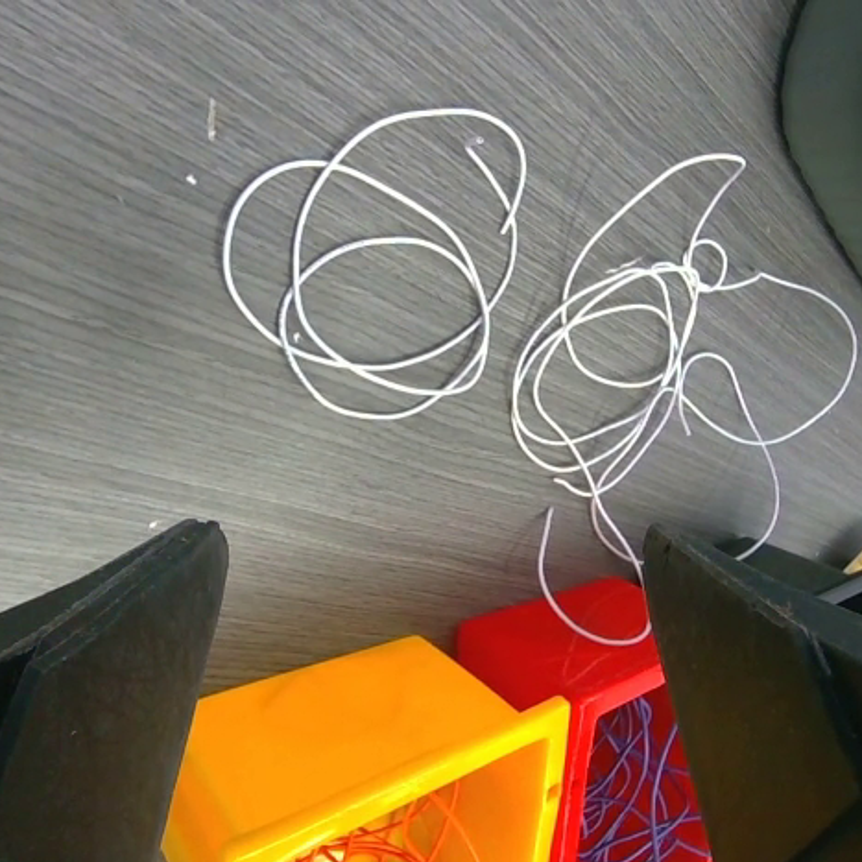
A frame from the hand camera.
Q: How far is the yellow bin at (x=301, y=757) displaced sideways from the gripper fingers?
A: For the yellow bin at (x=301, y=757): 4.0 cm to the left.
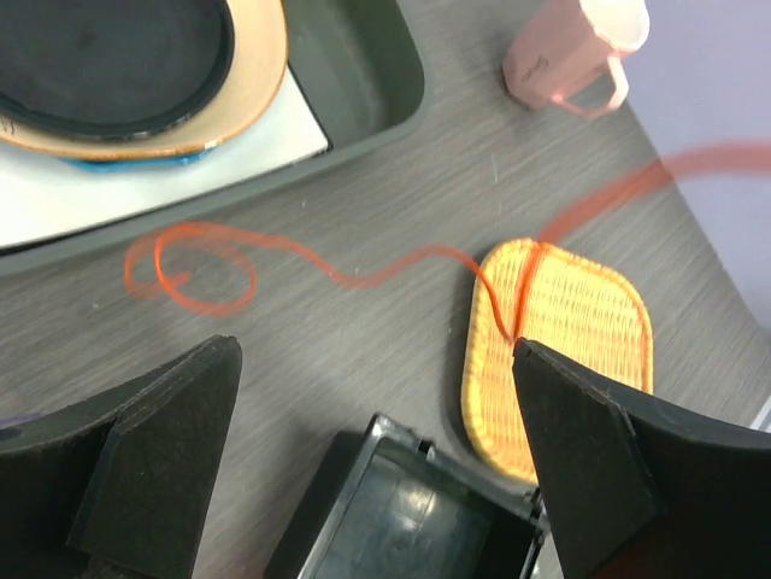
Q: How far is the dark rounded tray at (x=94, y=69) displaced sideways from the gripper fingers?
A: For the dark rounded tray at (x=94, y=69): 15.9 cm to the left.
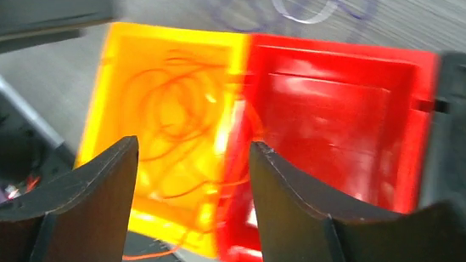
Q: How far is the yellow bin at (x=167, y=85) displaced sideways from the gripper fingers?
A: For the yellow bin at (x=167, y=85): 2.9 cm to the left.
